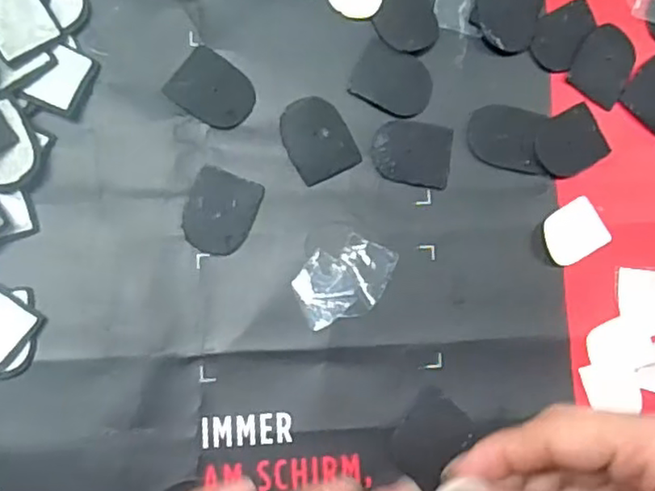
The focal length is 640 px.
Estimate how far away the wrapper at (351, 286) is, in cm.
27.1
